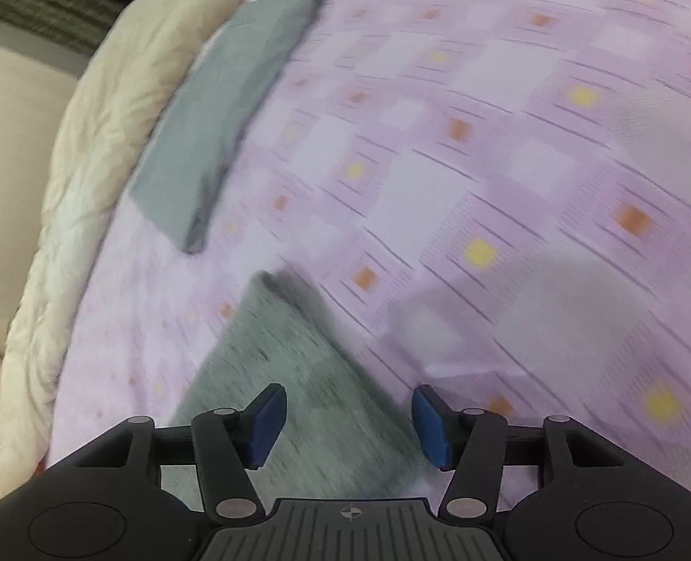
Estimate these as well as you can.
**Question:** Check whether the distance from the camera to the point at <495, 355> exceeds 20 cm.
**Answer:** nope

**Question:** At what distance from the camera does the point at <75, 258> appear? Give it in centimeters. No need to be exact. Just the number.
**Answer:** 63

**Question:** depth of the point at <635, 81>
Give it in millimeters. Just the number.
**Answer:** 93

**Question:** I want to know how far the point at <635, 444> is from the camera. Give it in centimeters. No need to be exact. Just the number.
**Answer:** 7

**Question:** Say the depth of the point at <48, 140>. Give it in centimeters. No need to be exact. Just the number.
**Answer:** 123

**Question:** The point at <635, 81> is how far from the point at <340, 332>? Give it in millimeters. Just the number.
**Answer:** 156

